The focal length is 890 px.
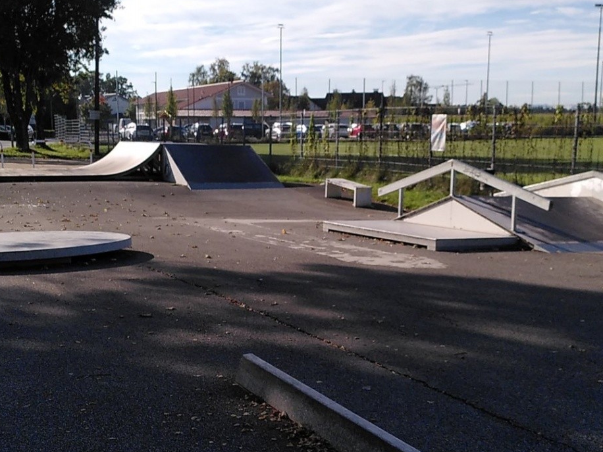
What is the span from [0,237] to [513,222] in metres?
7.56

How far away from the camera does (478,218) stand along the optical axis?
14.4 m

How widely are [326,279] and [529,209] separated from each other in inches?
245

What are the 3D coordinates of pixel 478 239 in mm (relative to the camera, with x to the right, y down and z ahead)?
(2642, 207, 13274)

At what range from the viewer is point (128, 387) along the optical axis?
5920 millimetres

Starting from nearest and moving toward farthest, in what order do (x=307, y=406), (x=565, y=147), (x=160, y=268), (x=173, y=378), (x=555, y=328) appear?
(x=307, y=406)
(x=173, y=378)
(x=555, y=328)
(x=160, y=268)
(x=565, y=147)

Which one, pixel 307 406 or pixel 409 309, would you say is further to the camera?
pixel 409 309

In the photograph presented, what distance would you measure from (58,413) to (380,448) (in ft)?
7.10

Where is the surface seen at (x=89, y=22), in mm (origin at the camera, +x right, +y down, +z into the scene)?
(-10572, -10092, 45096)

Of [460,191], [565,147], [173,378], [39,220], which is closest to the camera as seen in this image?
[173,378]

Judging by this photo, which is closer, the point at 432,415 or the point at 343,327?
the point at 432,415

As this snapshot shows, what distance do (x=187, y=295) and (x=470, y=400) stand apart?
4261 millimetres

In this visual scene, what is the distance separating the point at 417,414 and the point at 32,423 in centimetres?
232

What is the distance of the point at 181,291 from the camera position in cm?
951

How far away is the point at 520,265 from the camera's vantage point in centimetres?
1168

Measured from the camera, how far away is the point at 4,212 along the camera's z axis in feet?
59.6

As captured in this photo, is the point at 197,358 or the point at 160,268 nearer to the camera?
the point at 197,358

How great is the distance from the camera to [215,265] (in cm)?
1142

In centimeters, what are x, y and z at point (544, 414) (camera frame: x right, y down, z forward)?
(150, 117, 545)

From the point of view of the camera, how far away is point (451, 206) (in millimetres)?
15266

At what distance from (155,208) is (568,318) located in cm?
1278

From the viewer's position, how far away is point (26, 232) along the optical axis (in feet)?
42.1

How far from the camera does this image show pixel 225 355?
6.81 m
